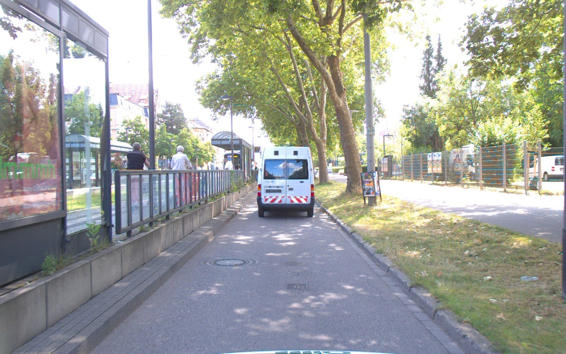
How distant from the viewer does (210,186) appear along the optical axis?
1483cm

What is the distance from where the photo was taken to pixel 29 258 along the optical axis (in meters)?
4.15

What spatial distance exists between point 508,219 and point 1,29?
35.6 feet

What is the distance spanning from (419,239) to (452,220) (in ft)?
7.80

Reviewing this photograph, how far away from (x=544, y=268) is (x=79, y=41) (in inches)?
267

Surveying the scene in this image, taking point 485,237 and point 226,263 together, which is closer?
point 226,263

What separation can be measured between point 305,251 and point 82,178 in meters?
25.9

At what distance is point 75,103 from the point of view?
188ft

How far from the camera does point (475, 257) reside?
756cm

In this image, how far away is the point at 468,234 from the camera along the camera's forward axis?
9686mm

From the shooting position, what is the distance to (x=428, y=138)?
47.5m

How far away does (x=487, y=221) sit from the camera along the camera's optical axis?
35.1 ft

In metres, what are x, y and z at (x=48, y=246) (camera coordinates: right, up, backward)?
(-2.34, -0.68, -4.66)

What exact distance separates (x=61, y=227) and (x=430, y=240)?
6966mm

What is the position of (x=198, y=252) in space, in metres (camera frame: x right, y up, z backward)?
(-1.68, -1.41, -9.01)

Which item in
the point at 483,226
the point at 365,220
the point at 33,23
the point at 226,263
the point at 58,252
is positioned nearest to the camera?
the point at 33,23

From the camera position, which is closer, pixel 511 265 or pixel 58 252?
pixel 58 252

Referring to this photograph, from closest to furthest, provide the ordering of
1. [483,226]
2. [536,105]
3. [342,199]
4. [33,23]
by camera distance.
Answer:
1. [33,23]
2. [483,226]
3. [342,199]
4. [536,105]

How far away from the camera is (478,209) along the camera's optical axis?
44.7 ft

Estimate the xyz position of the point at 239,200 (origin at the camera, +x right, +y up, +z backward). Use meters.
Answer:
(-2.26, -1.17, -22.32)

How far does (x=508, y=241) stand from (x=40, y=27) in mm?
7975

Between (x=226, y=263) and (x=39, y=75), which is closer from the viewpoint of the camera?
(x=39, y=75)

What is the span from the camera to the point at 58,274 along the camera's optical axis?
4.50m
